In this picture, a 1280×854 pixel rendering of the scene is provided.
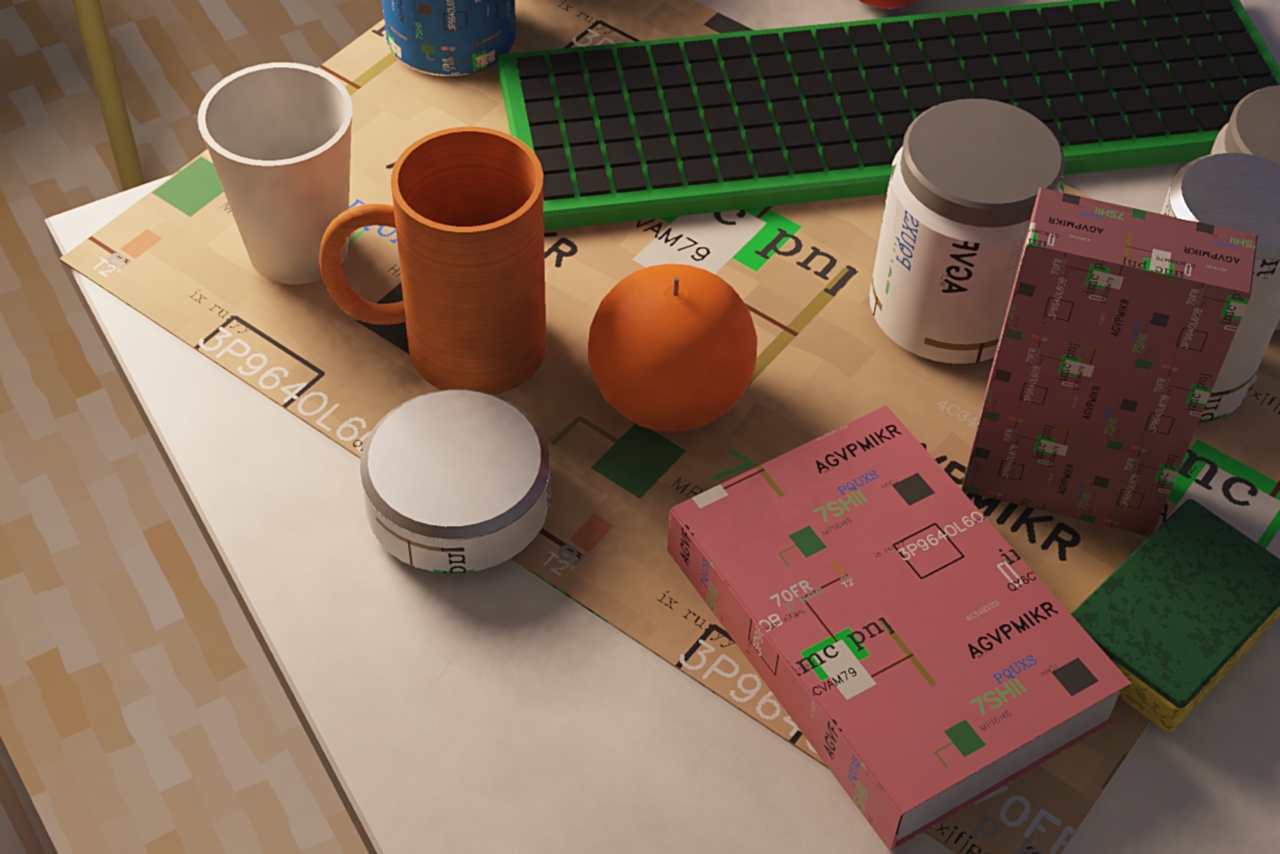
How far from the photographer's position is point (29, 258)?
223.5 centimetres

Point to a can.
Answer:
(456, 481)

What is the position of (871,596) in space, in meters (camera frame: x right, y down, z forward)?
(0.099, 0.072, 0.792)

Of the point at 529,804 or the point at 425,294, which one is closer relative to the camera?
the point at 529,804

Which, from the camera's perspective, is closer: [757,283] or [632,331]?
[632,331]

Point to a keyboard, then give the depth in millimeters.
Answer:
(865, 98), 1015 millimeters

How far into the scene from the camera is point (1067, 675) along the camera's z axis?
770mm

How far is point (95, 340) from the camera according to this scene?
2.16 m

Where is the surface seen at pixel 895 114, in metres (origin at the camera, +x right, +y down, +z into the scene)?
(0.138, -0.169, 1.007)

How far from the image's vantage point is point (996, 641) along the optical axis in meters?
0.78

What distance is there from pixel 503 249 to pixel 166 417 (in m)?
0.19

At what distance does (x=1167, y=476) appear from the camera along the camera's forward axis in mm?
820

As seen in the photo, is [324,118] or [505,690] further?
[324,118]

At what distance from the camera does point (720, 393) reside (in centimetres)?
84.7

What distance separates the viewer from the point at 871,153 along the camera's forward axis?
0.99 metres

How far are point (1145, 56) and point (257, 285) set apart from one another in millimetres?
507

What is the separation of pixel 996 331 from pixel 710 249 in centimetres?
15.8

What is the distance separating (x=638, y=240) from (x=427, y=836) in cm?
34.9

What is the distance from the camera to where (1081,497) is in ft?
2.78
